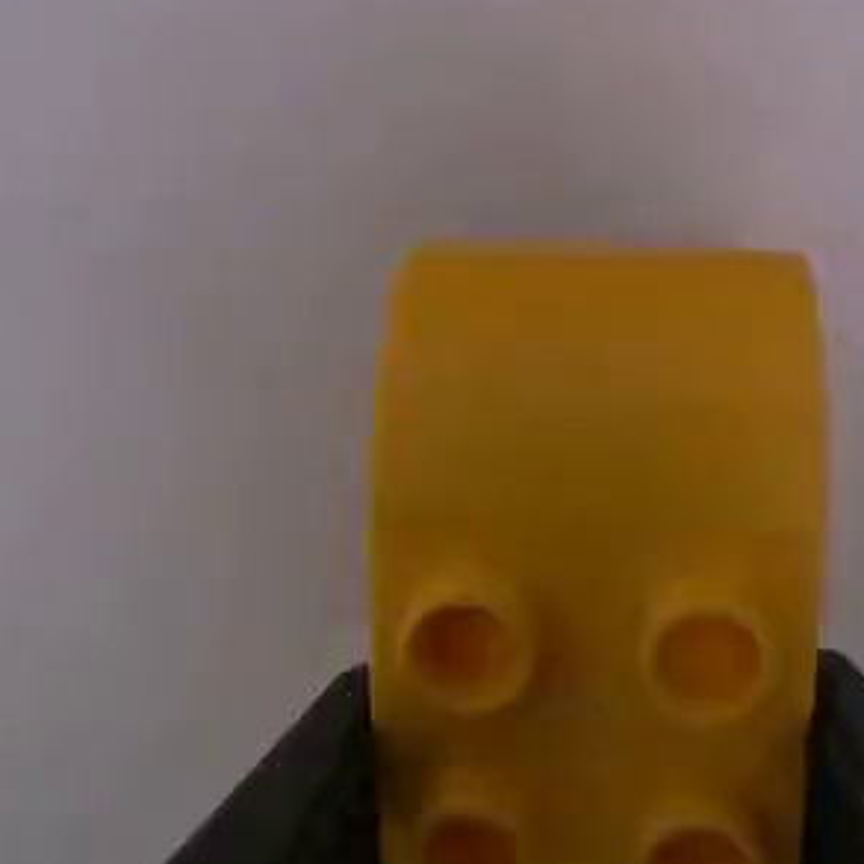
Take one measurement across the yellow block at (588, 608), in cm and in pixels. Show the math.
Actual span: about 3.0 cm
Opposite edges: (374, 602), (816, 615)
Span in pixels = sqrt((816 - 374)^2 + (615 - 602)^2) = 442 px
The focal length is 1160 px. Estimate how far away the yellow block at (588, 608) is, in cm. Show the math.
Distance from the camera = focal length * actual span / span in pixels = 1160 * 3.0 / 442 = 7.9 cm
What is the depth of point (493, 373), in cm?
8.1
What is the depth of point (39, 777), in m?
0.120
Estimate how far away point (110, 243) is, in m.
0.113
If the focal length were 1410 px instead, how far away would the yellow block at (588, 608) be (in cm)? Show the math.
Distance from the camera = focal length * actual span / span in pixels = 1410 * 3.0 / 442 = 9.6 cm
